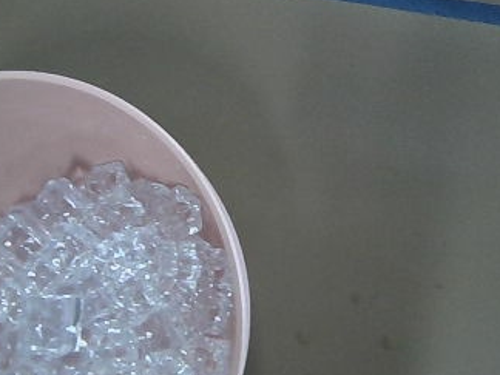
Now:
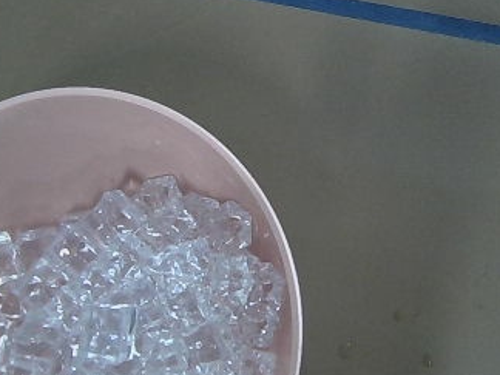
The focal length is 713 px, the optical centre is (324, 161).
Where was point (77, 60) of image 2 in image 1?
[22, 46]
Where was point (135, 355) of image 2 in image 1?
[81, 347]
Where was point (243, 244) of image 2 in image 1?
[193, 230]
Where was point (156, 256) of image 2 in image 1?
[101, 245]
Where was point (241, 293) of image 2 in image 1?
[190, 280]
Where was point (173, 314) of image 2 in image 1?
[120, 303]
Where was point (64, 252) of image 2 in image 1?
[8, 243]
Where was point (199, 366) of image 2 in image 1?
[149, 356]
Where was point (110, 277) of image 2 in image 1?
[54, 267]
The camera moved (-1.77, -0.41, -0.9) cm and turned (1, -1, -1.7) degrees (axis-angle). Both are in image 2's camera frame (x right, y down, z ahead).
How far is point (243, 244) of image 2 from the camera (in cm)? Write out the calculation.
Match in image 1: (193, 230)
Lens distortion: small
With the camera's turn undone = (193, 230) rotated by (-1, 1, 1.7) degrees = (203, 239)
Parallax in x = 203 - 243 = -40 px
Pixels from centre = 203 - 324 = -121 px
Depth = (focal length * move right - pixels from centre * move ahead) / parallax = (713 * (-1.77) - (-121) * (-0.9)) / (-40) = (-1262.01 - 108.9) / (-40) = -1370.91 / (-40) = 34.3 cm
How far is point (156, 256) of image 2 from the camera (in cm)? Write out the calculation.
Match in image 1: (101, 245)
Lens distortion: small
With the camera's turn undone = (101, 245) rotated by (-1, 1, 1.7) degrees = (112, 251)
Parallax in x = 112 - 156 = -44 px
Pixels from centre = 112 - 324 = -212 px
Depth = (focal length * move right - pixels from centre * move ahead) / parallax = (713 * (-1.77) - (-212) * (-0.9)) / (-44) = (-1262.01 - 190.8) / (-44) = -1452.81 / (-44) = 33.0 cm
